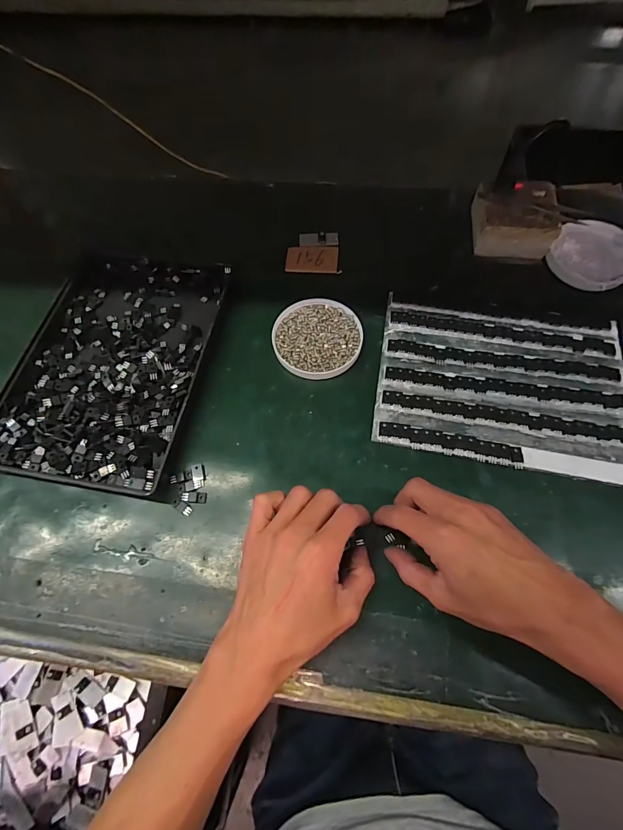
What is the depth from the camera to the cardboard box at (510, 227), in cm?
45.8
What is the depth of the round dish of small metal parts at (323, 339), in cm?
41.4
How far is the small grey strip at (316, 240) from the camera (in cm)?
48.7
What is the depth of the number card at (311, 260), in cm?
47.5
